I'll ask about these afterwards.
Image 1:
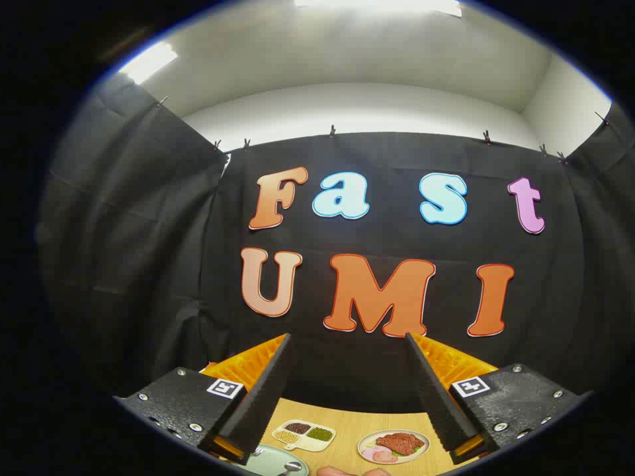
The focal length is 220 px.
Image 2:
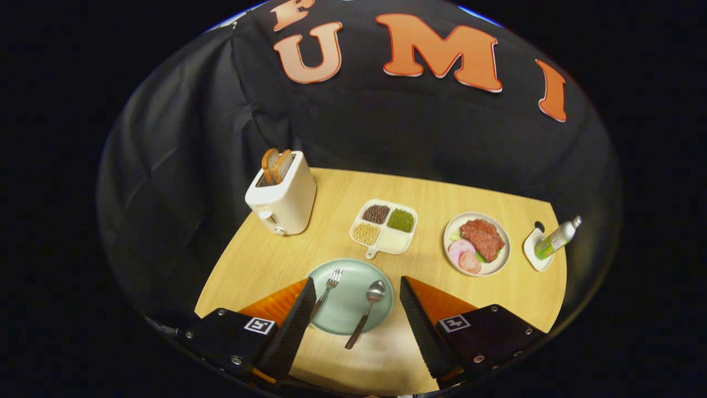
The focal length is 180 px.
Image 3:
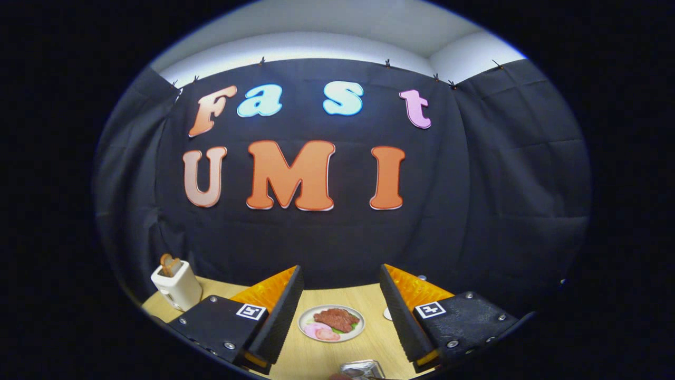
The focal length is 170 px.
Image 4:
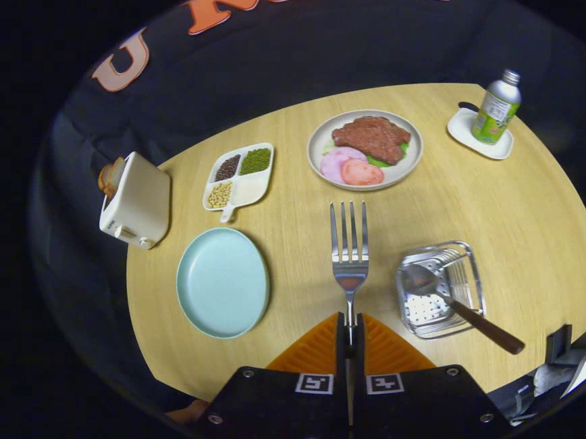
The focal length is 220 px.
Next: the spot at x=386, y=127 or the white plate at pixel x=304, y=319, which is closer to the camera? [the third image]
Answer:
The white plate at pixel x=304, y=319
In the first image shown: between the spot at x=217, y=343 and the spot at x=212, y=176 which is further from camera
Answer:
The spot at x=212, y=176
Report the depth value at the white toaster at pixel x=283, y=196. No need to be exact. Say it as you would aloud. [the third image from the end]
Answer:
Thirty-eight centimetres
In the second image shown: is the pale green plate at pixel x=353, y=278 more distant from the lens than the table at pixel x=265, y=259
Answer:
No
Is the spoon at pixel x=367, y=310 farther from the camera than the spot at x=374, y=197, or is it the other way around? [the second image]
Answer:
The spot at x=374, y=197
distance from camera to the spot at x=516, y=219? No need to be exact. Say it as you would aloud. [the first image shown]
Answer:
Fifty-four centimetres
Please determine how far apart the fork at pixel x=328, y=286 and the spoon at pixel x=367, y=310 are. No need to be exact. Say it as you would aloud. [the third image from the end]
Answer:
Eleven centimetres
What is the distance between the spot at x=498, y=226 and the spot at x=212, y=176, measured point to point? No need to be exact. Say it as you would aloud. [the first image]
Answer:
One hundred twenty-nine centimetres
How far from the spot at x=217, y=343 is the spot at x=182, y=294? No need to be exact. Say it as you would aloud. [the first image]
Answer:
Twenty-nine centimetres
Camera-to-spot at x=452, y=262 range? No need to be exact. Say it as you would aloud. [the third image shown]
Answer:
Eighty-two centimetres
